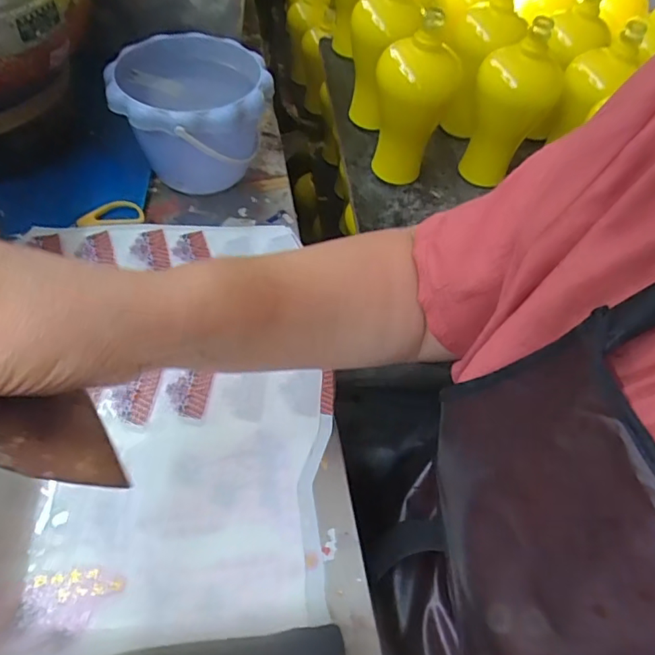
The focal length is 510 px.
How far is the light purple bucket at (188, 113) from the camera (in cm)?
53.8
